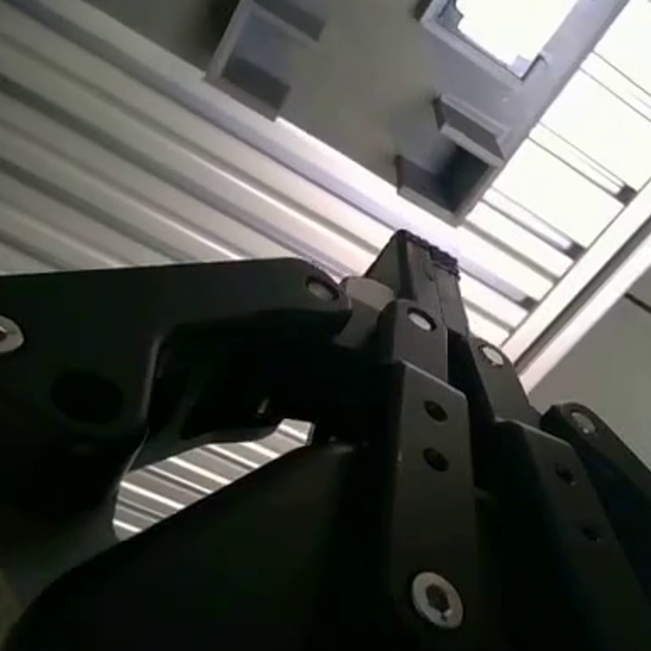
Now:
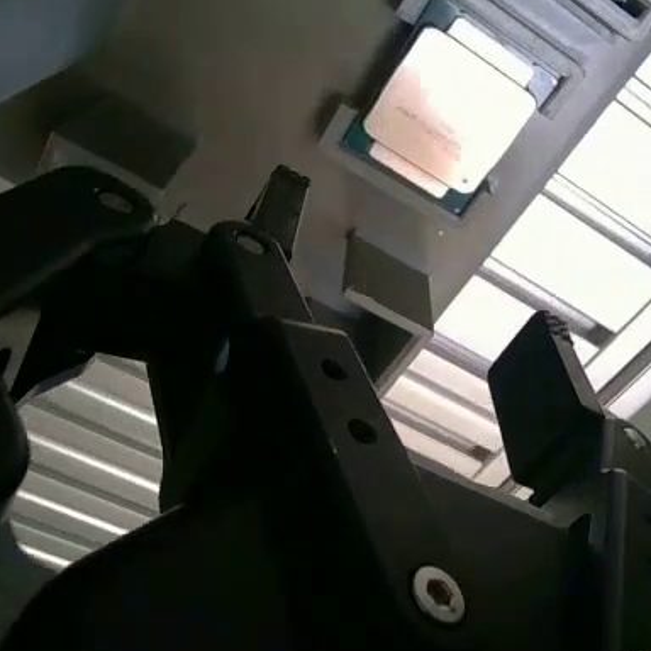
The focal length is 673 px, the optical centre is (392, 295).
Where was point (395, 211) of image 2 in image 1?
[471, 80]
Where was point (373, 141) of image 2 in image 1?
[462, 17]
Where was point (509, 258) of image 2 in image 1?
[552, 124]
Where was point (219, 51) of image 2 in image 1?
out of view
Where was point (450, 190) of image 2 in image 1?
[517, 57]
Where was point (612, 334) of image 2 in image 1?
[635, 193]
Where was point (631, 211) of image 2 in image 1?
[650, 84]
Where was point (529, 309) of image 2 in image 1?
[569, 169]
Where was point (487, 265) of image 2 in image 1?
[537, 129]
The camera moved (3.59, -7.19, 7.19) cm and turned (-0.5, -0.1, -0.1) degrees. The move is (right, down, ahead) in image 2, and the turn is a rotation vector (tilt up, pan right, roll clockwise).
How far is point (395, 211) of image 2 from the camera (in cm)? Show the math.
In image 1: (471, 80)
Lens distortion: small
Without the rotation = (471, 80) rotated by (0.5, 0.1, 0.1) degrees = (473, 74)
Shift in y = 74 − 211 = -137 px
Pixels from centre = 74 − 295 = -221 px
Depth = (focal length × move down − pixels from centre × move ahead) / shift = (673 × (-7.19) − (-221) × 7.19) / (-137) = (-4838.87 − (-1588.99)) / (-137) = -3249.88 / (-137) = 23.7 cm
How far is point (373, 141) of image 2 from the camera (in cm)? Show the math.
In image 1: (462, 17)
Lens distortion: small
Without the rotation = (462, 17) rotated by (0.5, 0.1, 0.1) degrees = (464, 10)
Shift in y = 10 − 141 = -131 px
Pixels from centre = 10 − 295 = -285 px
Depth = (focal length × move down − pixels from centre × move ahead) / shift = (673 × (-7.19) − (-285) × 7.19) / (-131) = (-4838.87 − (-2049.15)) / (-131) = -2789.72 / (-131) = 21.3 cm
